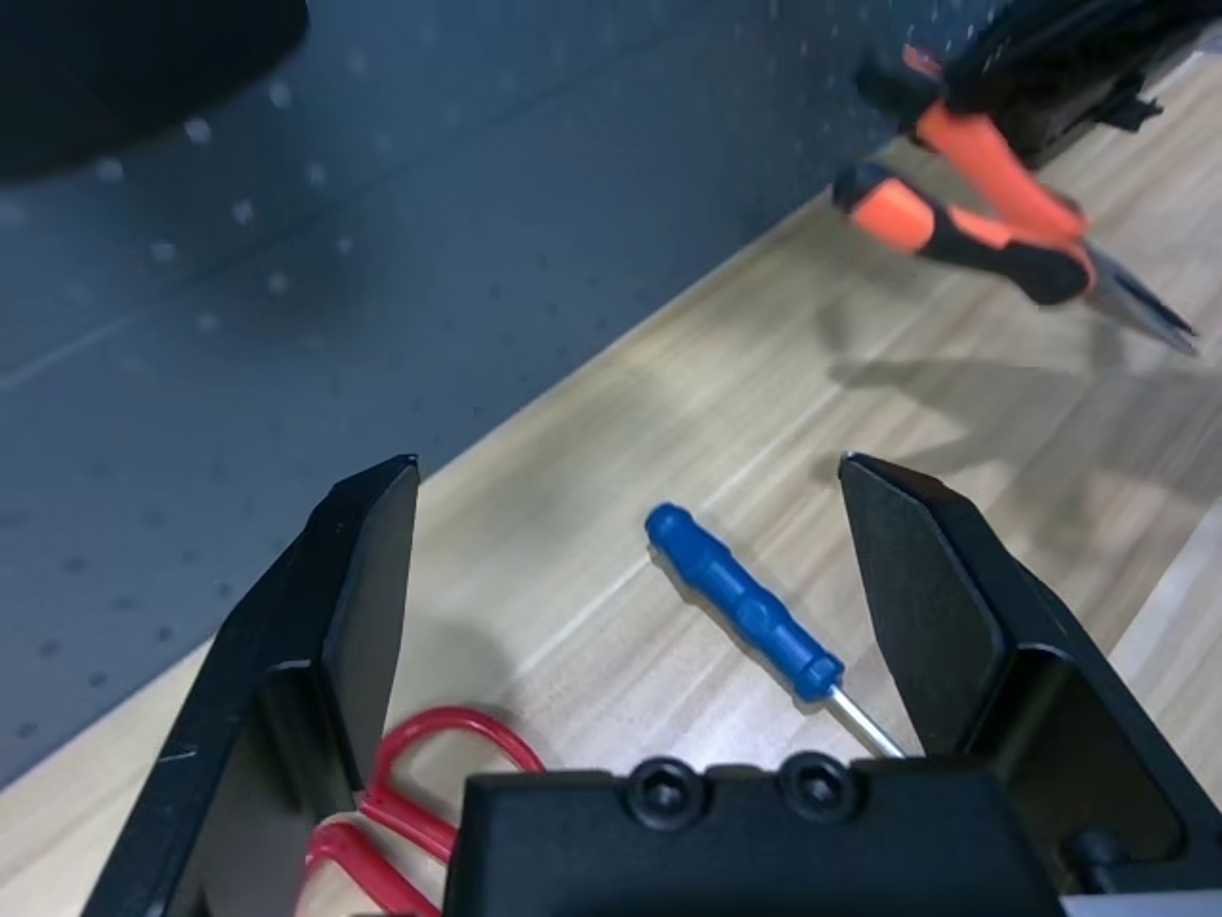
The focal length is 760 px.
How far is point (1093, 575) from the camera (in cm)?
24.5
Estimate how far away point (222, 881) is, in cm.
6.7
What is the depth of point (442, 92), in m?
0.221
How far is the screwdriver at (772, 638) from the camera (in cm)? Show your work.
True size ≈ 1.5 cm
Edges: (760, 651), (793, 619)
Size in the image = √((793 − 760)² + (651 − 619)²) = 46 px
Depth = focal length × true size / size in the image = 760 × 1.5 / 46 = 24.8 cm
